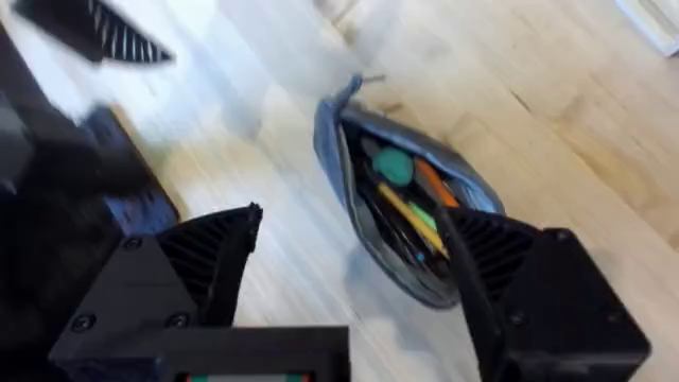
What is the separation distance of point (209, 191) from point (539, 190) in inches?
14.54

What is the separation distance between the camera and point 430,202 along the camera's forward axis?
38.2 centimetres

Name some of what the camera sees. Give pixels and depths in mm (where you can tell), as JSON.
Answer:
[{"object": "pens", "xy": [427, 220]}, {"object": "open bag", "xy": [336, 171], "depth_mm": 366}]

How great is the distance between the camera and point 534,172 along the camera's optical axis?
38.9 cm

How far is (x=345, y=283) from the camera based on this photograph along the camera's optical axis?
0.423 m

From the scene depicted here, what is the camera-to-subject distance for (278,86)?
46.6cm

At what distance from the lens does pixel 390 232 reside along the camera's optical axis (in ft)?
1.246

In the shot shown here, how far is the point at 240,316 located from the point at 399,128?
0.923 ft

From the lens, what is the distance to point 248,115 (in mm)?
471

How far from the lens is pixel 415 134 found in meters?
0.352

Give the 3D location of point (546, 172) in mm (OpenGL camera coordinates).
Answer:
(202, 13, -386)

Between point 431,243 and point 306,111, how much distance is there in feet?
0.681

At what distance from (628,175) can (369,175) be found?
247mm

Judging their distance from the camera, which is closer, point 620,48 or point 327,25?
point 620,48

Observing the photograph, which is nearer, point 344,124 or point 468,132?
point 344,124

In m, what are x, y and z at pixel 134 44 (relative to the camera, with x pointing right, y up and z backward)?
(-0.157, 0.106, -0.291)

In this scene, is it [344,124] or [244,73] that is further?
[244,73]

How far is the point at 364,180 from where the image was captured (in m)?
0.388
